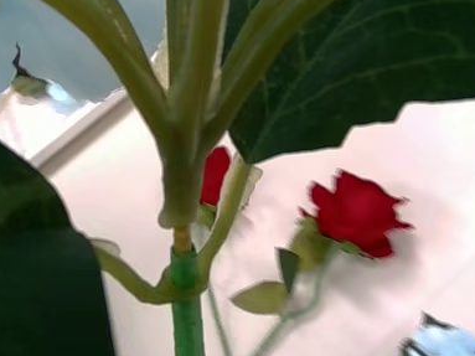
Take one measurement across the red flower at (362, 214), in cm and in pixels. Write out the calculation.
Physical size ≈ 7.5 cm
Edges: (310, 191), (393, 228)
Apparent size = √((393 - 310)² + (228 - 191)²) = 91 px
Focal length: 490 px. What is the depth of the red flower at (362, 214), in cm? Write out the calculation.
Distance = focal length · physical size / apparent size = 490 · 7.5 / 91 = 40.4 cm
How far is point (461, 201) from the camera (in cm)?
43.6
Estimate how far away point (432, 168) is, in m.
0.47
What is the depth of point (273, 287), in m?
0.47
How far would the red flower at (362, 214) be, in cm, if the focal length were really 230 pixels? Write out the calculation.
Distance = focal length · physical size / apparent size = 230 · 7.5 / 91 = 19.0 cm
